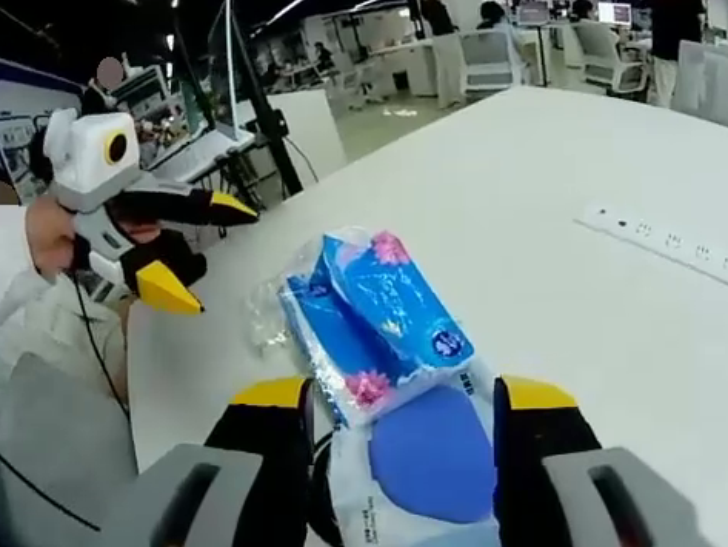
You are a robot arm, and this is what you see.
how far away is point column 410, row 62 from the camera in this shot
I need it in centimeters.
Approx. 360 centimeters
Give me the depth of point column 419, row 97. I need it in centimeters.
Approx. 392 centimeters
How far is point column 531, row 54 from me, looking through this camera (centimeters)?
Approx. 247 centimeters
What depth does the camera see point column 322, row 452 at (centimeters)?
Approx. 22 centimeters
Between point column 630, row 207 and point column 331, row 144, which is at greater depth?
Point column 331, row 144
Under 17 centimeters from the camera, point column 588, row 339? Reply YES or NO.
NO
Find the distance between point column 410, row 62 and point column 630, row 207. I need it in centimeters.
Approx. 427 centimeters
